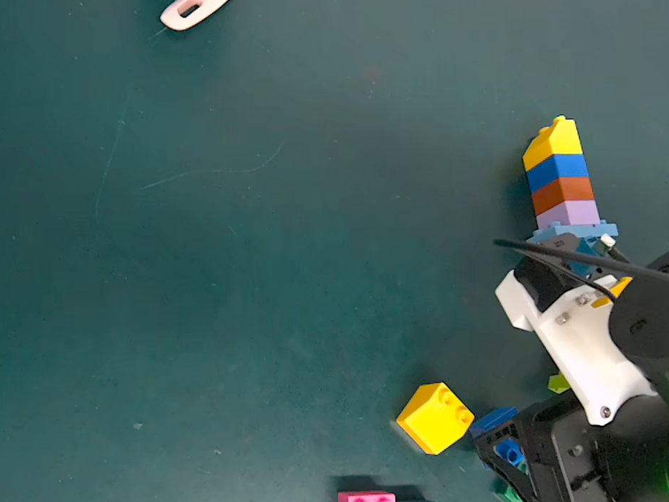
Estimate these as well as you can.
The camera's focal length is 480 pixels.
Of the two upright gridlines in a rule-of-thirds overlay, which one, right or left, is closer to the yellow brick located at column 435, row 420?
right
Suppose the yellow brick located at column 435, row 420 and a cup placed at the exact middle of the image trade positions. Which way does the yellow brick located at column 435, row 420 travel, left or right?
left
